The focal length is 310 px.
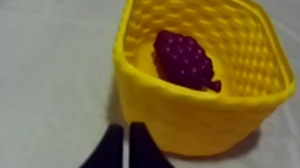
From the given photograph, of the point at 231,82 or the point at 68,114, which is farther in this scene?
the point at 231,82

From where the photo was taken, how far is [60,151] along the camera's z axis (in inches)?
12.00

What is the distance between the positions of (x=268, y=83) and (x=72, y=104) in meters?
0.223

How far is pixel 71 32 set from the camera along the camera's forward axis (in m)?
0.439

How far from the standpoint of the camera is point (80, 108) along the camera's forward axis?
0.347 meters

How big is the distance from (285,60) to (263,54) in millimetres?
49

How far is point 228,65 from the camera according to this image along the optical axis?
16.70 inches

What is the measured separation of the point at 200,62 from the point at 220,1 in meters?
0.101

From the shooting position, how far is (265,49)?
13.89 inches

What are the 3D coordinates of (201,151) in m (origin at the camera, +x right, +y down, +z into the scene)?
(0.053, 0.070, 0.311)

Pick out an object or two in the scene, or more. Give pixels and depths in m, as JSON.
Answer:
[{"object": "yellow basket", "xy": [205, 115], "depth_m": 0.259}]

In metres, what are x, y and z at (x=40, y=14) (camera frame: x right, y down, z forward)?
(-0.173, -0.108, 0.458)

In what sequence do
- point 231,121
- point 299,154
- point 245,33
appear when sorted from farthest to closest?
point 245,33, point 299,154, point 231,121

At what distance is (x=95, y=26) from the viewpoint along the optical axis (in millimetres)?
457

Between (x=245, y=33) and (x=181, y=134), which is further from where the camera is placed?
(x=245, y=33)

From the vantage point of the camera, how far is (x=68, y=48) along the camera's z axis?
41.5 centimetres

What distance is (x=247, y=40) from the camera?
1.289 feet

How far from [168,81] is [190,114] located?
12.1 centimetres
